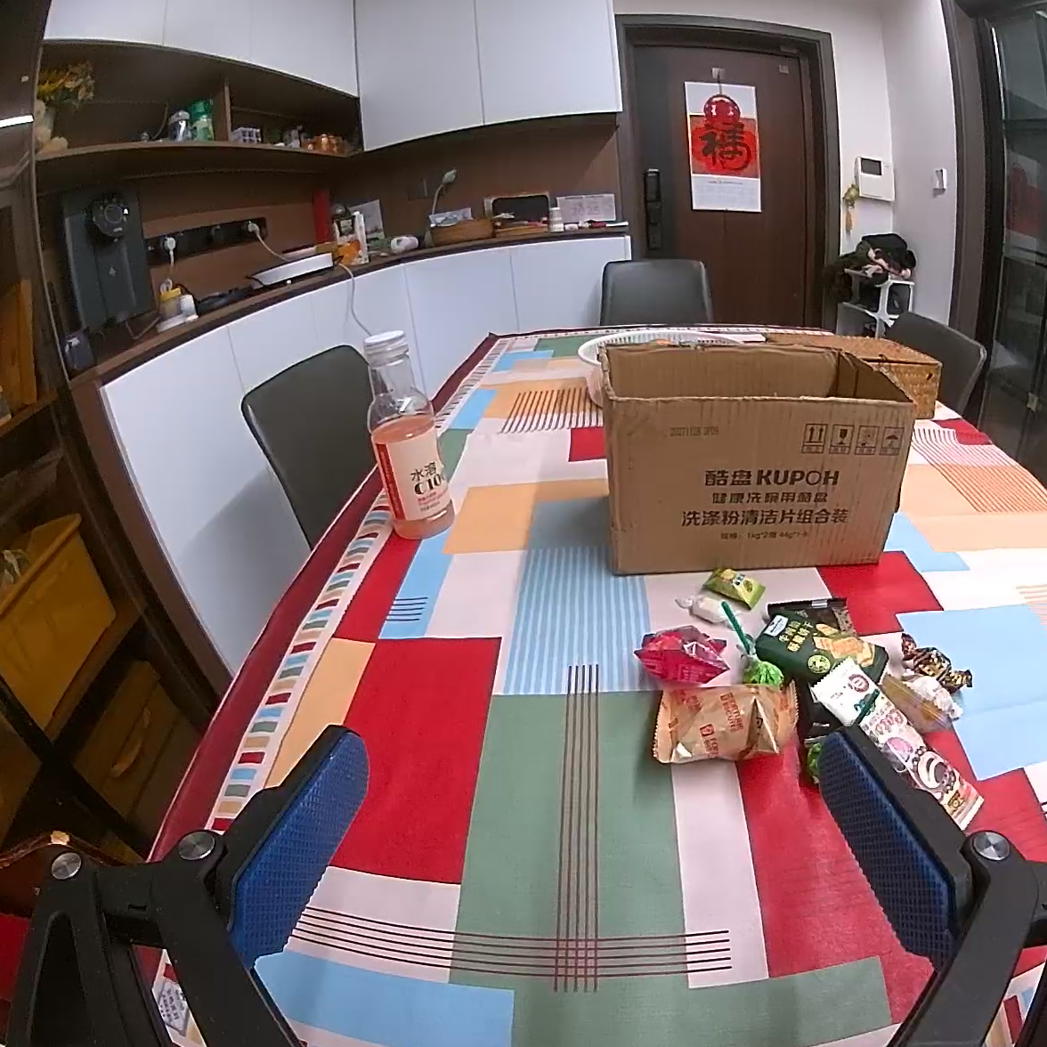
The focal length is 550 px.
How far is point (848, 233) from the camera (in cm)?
193.5
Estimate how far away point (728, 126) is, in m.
1.81
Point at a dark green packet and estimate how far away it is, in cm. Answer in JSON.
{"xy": [814, 652], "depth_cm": 31.8}
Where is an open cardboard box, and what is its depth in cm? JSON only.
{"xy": [756, 469], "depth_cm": 37.0}
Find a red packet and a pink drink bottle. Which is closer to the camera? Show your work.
Red packet: at (682, 656), depth: about 31.5 cm
Pink drink bottle: at (410, 442), depth: about 45.4 cm
Depths: 31.5 < 45.4
Closer to the camera: red packet
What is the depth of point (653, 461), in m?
0.37
